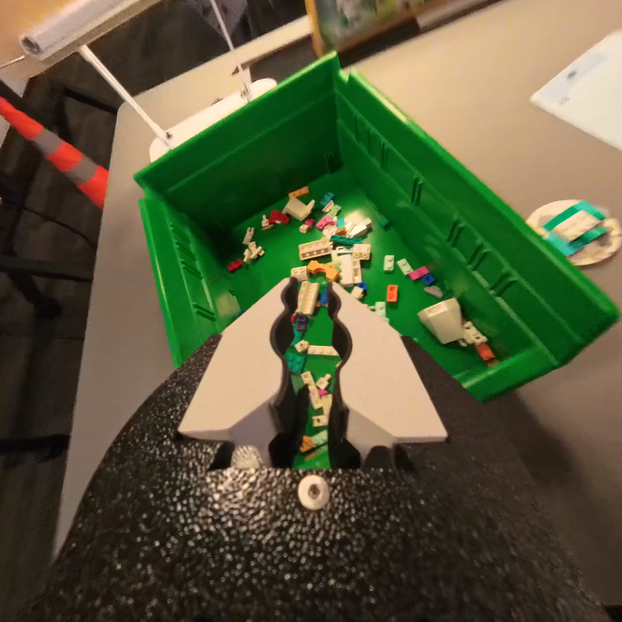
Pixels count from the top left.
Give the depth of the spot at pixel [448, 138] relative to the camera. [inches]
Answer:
roughly 11.5 inches
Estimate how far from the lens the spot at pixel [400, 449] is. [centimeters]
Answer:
roughly 6.2 centimeters
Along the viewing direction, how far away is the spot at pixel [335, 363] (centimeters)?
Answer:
roughly 23.6 centimeters
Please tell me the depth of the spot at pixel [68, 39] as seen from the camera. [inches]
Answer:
roughly 9.5 inches
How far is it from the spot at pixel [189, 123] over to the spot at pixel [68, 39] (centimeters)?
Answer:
roughly 18.4 centimeters
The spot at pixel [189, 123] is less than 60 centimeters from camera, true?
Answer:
yes
